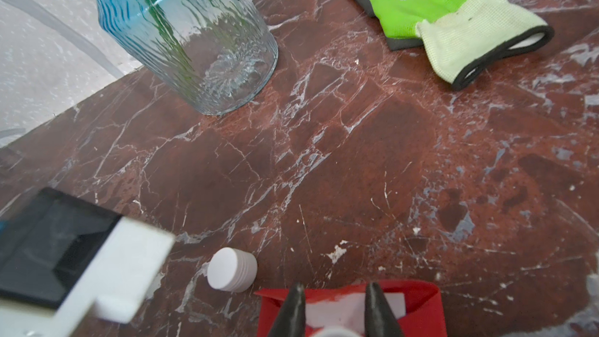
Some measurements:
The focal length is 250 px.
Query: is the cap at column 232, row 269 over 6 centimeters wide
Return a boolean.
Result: false
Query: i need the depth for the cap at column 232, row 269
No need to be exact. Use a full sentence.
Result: The distance between the lens and the cap at column 232, row 269 is 16 centimeters.
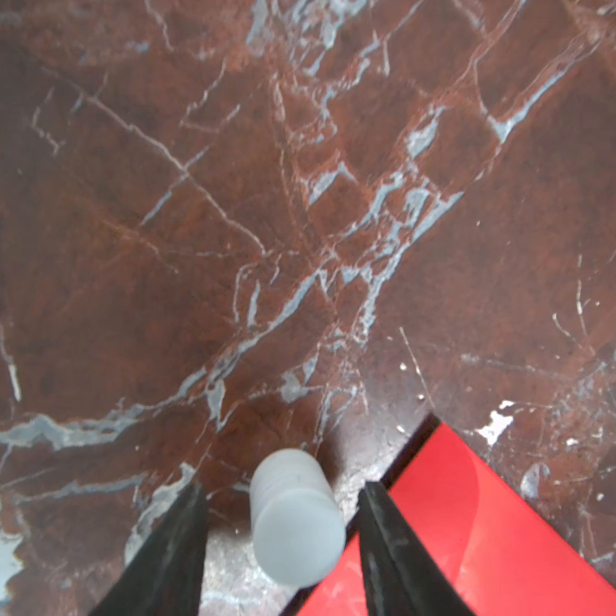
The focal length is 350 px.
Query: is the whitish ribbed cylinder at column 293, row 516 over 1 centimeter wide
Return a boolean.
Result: true
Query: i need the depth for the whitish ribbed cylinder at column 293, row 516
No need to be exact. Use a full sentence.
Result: The distance between the lens and the whitish ribbed cylinder at column 293, row 516 is 8 centimeters.
